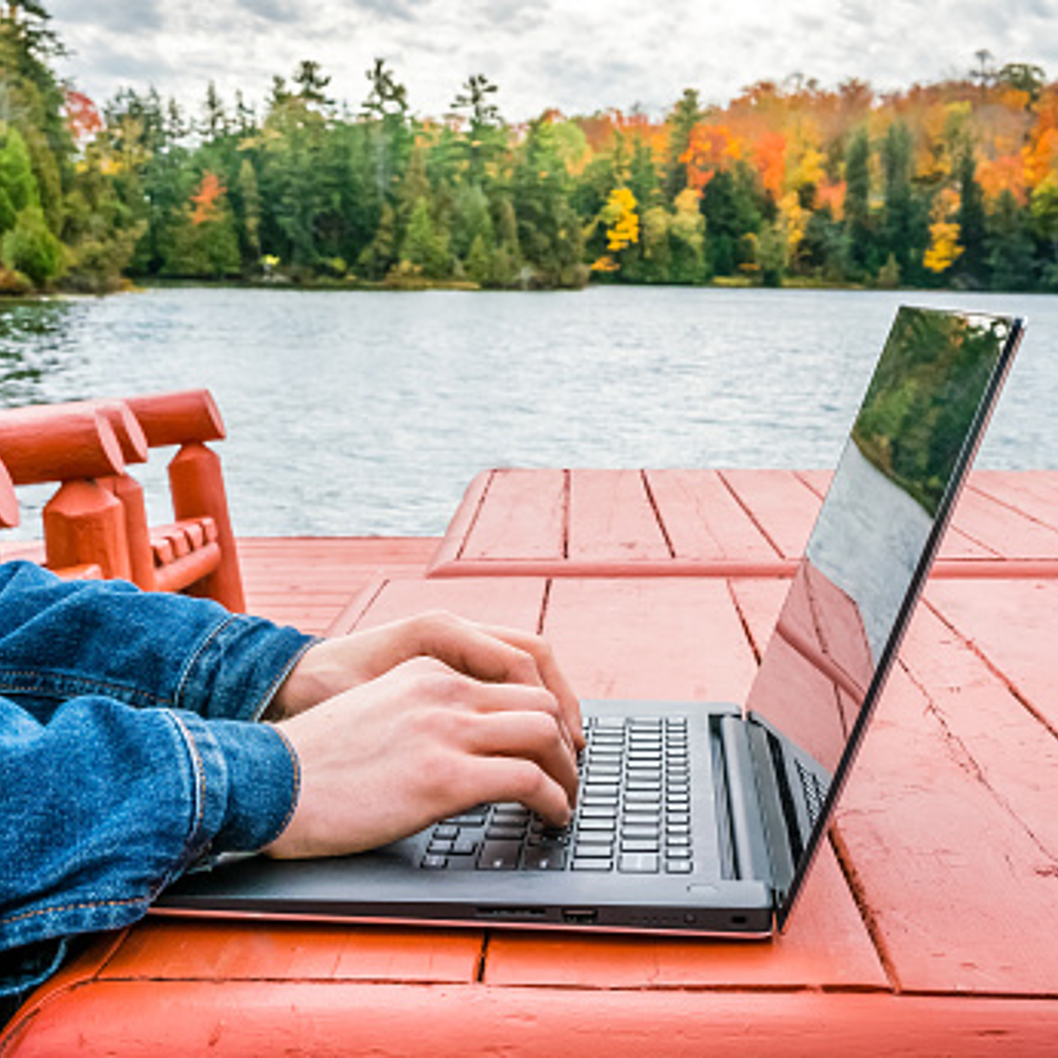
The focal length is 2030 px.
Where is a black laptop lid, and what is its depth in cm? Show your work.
Location: (881, 541)
Endpoints: (783, 915), (961, 314)
Apparent span = sqrt((961 - 783)^2 + (915 - 314)^2) = 627 px
Real span: about 24.5 cm
Depth = focal length * real span / apparent span = 2030 * 24.5 / 627 = 79.3 cm
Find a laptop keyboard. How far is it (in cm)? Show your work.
Location: (605, 811)
Endpoints: (424, 866), (688, 777)
Apparent span = sqrt((688 - 424)^2 + (866 - 777)^2) = 279 px
Real span: about 10.7 cm
Depth = focal length * real span / apparent span = 2030 * 10.7 / 279 = 77.9 cm
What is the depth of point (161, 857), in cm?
69.0
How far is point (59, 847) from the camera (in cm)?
68.0
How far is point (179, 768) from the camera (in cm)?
69.8
